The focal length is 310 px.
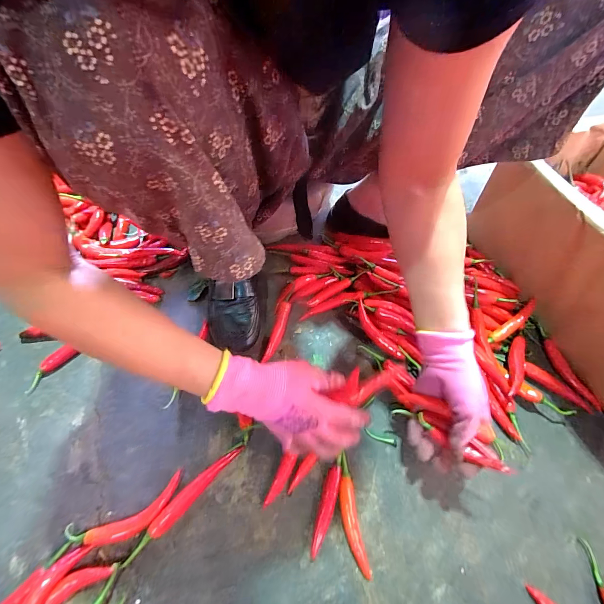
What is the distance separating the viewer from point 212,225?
218 millimetres

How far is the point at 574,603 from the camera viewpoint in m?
0.376

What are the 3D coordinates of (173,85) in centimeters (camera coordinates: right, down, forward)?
(-6.5, -11.0, 15.8)

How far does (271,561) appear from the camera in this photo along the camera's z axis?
375 mm

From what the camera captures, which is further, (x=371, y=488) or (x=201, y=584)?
(x=371, y=488)

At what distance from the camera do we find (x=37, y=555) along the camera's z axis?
36.9 cm

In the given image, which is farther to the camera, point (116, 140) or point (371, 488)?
point (371, 488)

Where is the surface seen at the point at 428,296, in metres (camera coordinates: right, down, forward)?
(0.150, -0.006, 0.369)

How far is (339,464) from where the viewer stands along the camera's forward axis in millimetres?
426

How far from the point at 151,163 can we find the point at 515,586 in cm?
59.0

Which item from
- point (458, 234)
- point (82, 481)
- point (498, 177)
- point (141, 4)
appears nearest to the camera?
point (141, 4)

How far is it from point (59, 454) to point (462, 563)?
0.546 m

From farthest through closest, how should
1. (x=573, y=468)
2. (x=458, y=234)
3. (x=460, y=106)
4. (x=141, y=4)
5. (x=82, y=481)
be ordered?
(x=573, y=468) → (x=82, y=481) → (x=458, y=234) → (x=460, y=106) → (x=141, y=4)

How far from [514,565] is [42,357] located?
28.08 inches

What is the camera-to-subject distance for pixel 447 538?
1.324 feet

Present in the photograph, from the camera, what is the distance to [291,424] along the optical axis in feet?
1.060

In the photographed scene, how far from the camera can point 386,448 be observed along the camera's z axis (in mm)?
451

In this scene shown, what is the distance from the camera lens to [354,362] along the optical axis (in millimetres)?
515

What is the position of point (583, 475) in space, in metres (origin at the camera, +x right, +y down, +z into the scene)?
(0.408, 0.252, 0.453)

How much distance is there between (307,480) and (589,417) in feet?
1.516

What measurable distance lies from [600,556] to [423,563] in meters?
0.233

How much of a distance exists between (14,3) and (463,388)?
1.484 ft

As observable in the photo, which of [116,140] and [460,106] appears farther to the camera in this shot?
[460,106]
